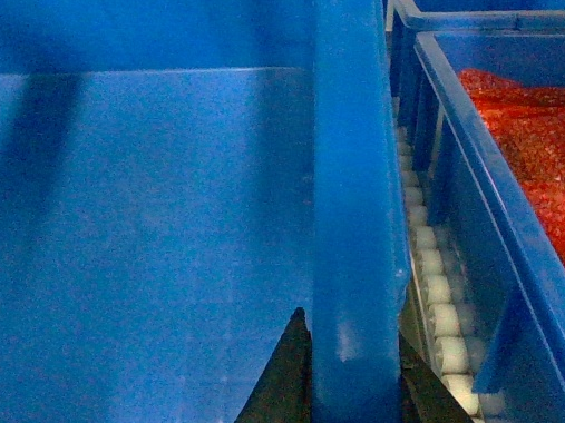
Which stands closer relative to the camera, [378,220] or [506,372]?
[378,220]

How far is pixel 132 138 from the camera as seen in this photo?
0.978 feet

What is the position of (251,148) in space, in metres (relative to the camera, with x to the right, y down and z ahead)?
(-0.020, -0.041, 0.292)

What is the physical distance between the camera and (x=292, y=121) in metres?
0.324

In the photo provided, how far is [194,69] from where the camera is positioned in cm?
32.0

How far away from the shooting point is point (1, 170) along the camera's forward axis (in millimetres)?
306

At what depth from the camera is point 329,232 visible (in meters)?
0.088

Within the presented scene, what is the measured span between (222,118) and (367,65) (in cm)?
19.9

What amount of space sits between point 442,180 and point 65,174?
0.320m

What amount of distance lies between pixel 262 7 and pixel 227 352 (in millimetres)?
205

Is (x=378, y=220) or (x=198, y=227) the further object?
(x=198, y=227)

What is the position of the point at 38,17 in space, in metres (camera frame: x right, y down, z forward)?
(-0.151, -0.121, 0.285)

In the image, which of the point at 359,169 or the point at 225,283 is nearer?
the point at 359,169

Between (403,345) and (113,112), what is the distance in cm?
28.1

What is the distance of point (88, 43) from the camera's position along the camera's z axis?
302 millimetres

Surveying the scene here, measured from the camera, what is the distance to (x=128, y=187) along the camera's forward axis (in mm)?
280

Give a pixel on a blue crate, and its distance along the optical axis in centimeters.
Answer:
(495,222), 24.9 centimeters

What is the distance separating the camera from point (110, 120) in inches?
12.14
